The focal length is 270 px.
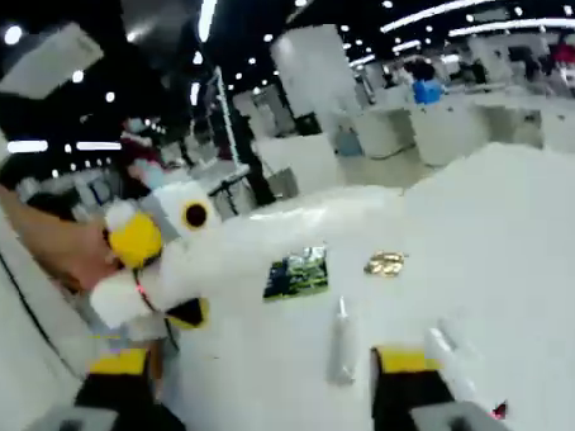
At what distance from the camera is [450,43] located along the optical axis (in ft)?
13.330

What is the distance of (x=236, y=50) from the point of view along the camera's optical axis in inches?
171.80

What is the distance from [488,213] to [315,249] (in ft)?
1.215

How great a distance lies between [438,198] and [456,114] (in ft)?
7.193

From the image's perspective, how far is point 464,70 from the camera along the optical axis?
4212 mm

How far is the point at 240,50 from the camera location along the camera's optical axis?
4.405 meters

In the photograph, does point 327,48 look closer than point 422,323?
No

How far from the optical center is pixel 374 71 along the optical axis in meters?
4.674

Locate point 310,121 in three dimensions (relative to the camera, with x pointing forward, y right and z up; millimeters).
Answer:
(4692, 453, 1750)

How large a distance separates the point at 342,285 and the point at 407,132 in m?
3.832

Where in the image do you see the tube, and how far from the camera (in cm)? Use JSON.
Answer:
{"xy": [129, 294], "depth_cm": 12.2}

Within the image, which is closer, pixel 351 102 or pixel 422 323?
pixel 422 323

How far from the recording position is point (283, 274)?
492 mm

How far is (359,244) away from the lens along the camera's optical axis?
0.501 metres

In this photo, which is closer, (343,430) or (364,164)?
(343,430)

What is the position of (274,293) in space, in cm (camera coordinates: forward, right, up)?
(44.7, -2.2, -13.5)

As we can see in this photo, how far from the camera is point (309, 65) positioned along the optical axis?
4.104 meters

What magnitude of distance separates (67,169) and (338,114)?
505.1cm
